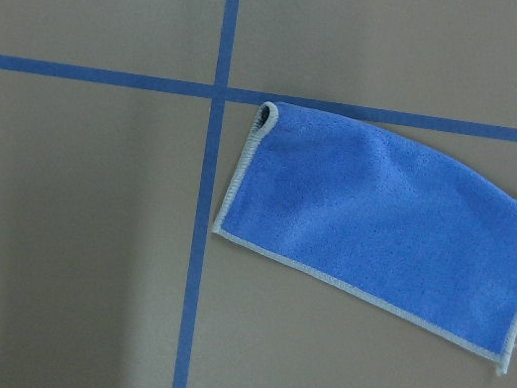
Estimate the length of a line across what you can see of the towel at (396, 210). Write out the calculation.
Real size ≈ 12.2 cm
Endpoints: (355, 294), (428, 148)
Size in pixels = √((428 - 355)² + (294 - 148)²) = 163 px
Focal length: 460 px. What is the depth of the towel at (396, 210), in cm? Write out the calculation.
Depth = focal length × real size / size in pixels = 460 × 12.2 / 163 = 34.4 cm
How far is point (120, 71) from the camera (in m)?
0.34
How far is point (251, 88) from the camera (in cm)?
34.3
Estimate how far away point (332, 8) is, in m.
0.35
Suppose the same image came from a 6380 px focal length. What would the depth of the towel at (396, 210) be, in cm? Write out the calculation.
Depth = focal length × real size / size in pixels = 6380 × 12.2 / 163 = 477.5 cm
